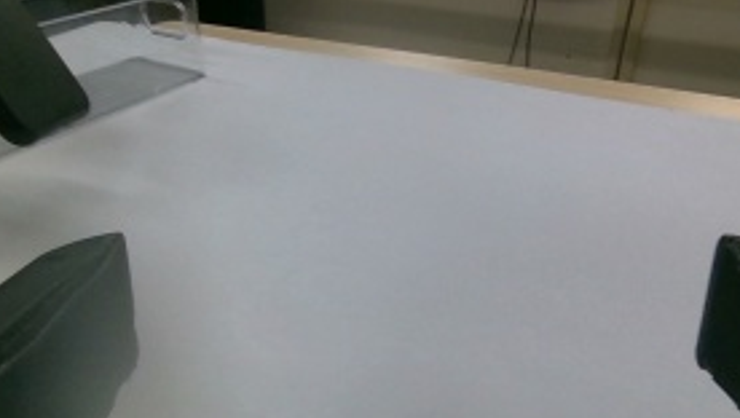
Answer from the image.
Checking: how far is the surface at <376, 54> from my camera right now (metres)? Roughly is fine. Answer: 0.59 meters.
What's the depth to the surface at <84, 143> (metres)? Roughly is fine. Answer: 0.38 meters.
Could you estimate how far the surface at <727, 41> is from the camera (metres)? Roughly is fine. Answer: 1.36 meters.
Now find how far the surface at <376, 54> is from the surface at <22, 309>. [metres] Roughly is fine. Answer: 0.55 meters.
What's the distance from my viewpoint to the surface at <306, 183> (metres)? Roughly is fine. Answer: 0.33 meters.
